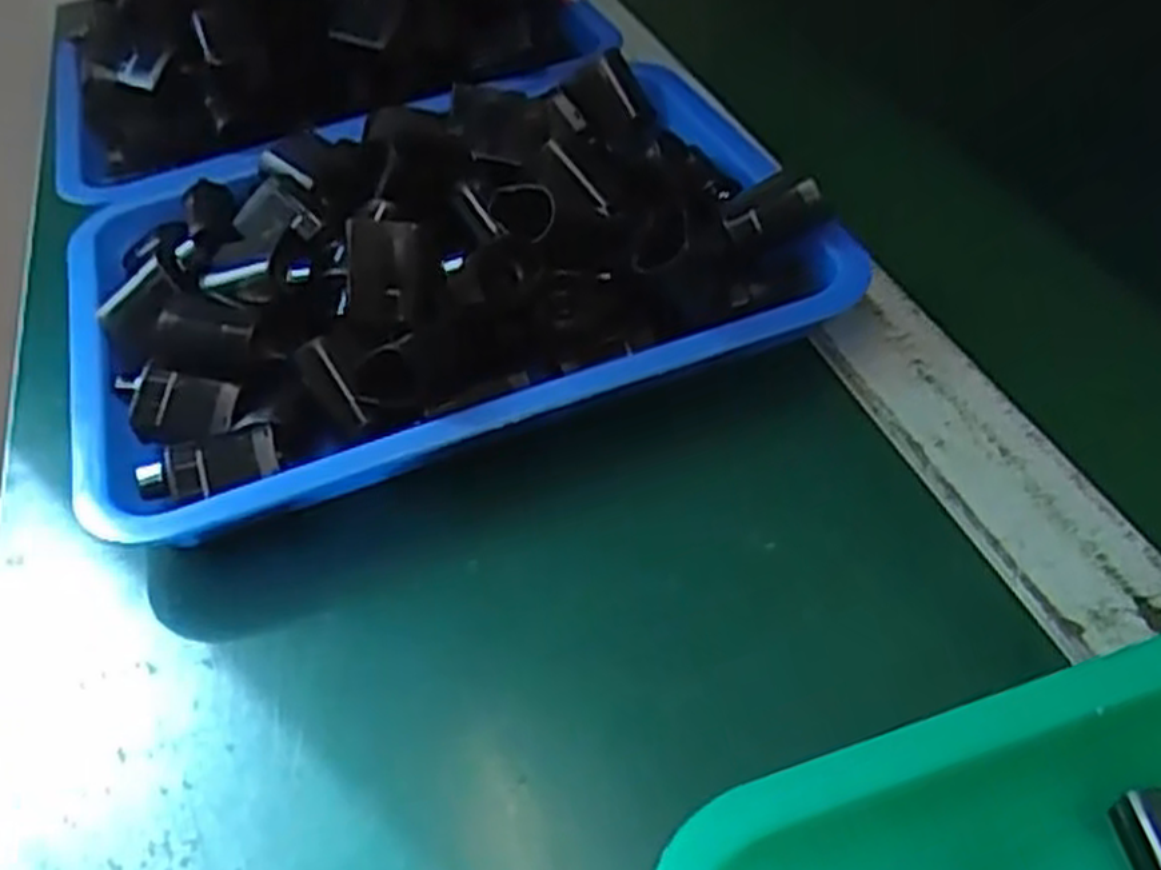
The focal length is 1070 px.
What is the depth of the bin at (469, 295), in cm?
49.4
